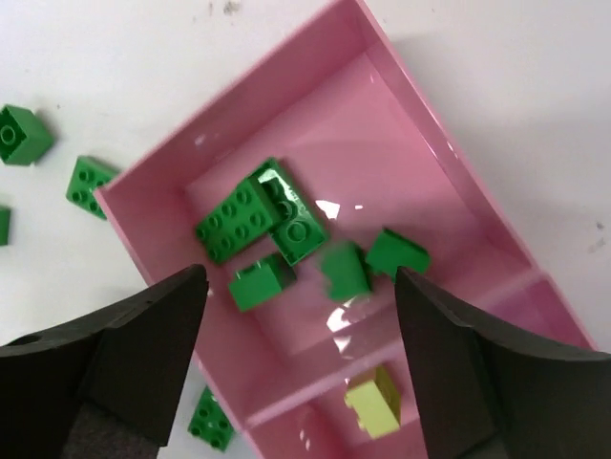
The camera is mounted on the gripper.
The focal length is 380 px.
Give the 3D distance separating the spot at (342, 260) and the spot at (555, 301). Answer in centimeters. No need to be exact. 11 centimeters
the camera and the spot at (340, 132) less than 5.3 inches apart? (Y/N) N
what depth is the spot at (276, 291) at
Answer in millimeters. It's 223 millimeters away.
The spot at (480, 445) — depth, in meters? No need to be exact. 0.08 meters from the camera.
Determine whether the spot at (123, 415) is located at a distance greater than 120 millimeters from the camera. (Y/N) N
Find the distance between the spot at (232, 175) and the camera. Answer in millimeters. Estimated at 257 millimeters.
